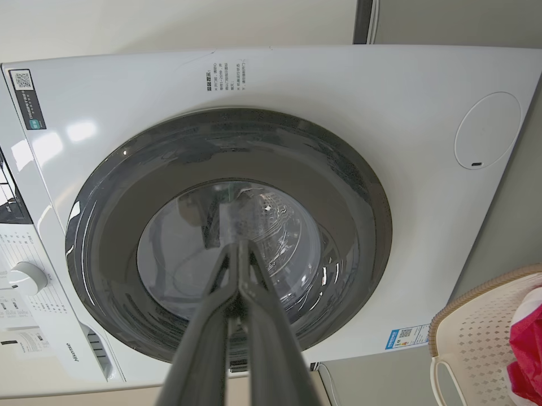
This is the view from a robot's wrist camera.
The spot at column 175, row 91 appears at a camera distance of 28.1 centimeters.
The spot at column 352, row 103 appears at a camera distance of 33.5 centimeters.
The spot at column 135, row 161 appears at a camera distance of 27.8 centimeters.
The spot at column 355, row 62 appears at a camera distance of 30.8 centimeters.
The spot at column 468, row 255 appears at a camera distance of 56.6 centimeters.
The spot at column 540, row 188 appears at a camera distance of 46.0 centimeters.
